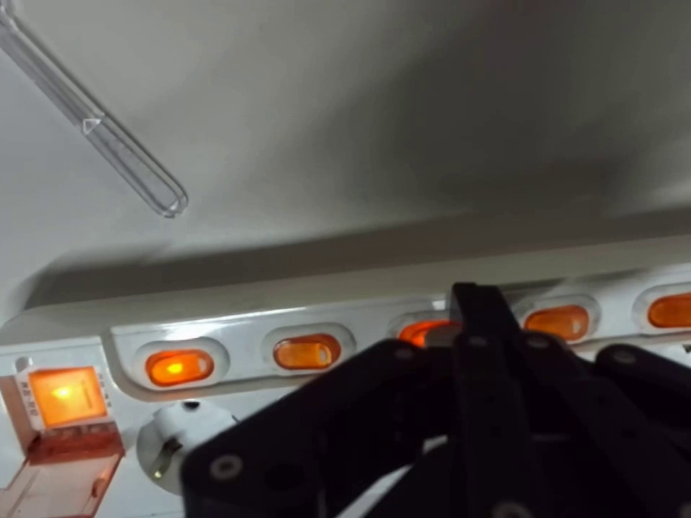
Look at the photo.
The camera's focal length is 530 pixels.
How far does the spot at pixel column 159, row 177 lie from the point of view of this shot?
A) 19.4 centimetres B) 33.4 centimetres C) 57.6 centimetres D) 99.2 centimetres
A) 19.4 centimetres
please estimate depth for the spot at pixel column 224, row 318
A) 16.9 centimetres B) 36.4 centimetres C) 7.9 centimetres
A) 16.9 centimetres
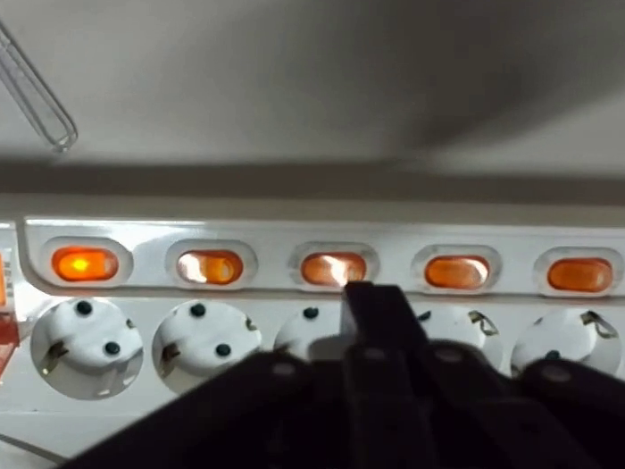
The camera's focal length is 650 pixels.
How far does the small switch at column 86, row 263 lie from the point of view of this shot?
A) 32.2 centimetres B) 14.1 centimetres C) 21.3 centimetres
C) 21.3 centimetres
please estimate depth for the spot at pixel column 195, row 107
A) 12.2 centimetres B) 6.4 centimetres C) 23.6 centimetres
C) 23.6 centimetres
